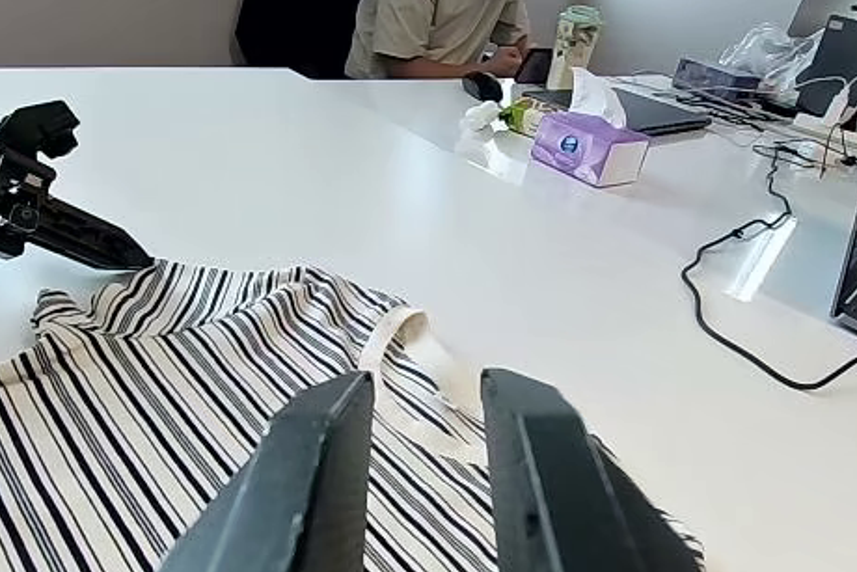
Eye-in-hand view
A ruler laid along the tissue box near column 600, row 153 would read about 14.8 cm.
Relative to the camera, the tissue box near column 600, row 153 sits at a depth of 73.9 cm.
